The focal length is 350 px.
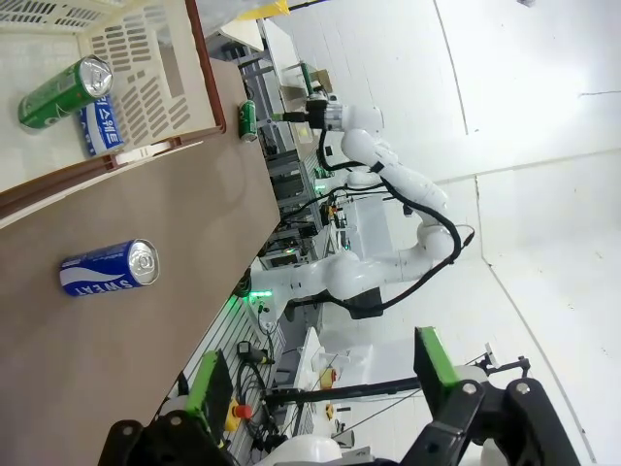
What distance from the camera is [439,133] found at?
4.121 meters

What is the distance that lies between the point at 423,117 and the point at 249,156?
3.626 metres

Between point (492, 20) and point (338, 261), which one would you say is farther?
point (492, 20)

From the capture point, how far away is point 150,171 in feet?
1.943

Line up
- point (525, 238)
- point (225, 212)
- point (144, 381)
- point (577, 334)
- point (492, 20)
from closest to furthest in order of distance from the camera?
point (144, 381)
point (225, 212)
point (577, 334)
point (492, 20)
point (525, 238)

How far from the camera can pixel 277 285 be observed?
1194 mm

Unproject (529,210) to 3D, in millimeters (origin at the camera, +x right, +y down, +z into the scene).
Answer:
(2954, -385, 4140)

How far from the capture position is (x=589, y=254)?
11.604ft

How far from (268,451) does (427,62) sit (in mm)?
4270

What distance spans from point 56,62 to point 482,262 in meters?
4.964

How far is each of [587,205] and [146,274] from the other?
532.8 cm

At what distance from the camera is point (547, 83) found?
3.399 metres

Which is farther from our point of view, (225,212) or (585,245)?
(585,245)

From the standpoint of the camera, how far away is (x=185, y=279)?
0.651 metres

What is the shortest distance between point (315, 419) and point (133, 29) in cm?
143.7

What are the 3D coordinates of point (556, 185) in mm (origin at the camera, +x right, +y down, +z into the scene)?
(3278, -704, 3882)

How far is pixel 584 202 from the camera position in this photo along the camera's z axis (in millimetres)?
3820

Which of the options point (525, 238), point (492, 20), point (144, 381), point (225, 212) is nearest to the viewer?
point (144, 381)

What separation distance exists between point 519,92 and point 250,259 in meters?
4.223

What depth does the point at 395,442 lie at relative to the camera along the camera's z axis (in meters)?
2.285

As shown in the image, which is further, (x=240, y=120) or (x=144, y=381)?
(x=240, y=120)

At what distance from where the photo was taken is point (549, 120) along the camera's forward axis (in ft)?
11.751

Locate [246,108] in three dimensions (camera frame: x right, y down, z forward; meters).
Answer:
(-0.204, -0.412, 1.051)
